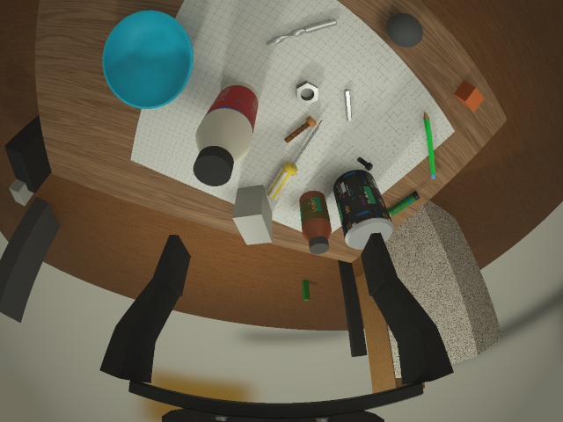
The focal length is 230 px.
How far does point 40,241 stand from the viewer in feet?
4.596

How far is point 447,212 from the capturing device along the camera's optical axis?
169.8 centimetres

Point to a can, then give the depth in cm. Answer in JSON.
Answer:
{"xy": [361, 208], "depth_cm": 29.4}

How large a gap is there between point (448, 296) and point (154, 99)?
1.527 meters

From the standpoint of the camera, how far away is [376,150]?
322 millimetres

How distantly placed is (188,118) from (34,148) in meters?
1.406

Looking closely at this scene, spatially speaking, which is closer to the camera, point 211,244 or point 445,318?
point 445,318

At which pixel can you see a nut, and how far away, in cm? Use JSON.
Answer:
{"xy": [310, 97], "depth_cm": 25.7}

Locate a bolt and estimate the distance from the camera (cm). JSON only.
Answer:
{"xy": [301, 128], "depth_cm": 28.7}

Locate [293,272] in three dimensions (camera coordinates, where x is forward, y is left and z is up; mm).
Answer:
(2397, -129, -662)

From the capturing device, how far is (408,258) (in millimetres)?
1395

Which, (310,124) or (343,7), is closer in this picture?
(343,7)

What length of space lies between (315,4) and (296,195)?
296mm

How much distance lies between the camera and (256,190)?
36.6cm

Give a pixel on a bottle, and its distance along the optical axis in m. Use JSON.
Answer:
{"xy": [225, 134], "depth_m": 0.170}

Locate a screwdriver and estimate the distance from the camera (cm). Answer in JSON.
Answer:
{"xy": [287, 173], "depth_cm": 33.0}

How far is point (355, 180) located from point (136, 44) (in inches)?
14.19

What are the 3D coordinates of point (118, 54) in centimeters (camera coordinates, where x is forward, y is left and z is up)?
(17.9, 19.9, 19.1)

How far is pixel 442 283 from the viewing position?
42.87 inches

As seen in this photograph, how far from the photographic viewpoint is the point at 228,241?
1.939 m

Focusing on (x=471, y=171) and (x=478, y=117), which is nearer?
(x=478, y=117)

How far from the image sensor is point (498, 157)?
121.3 cm
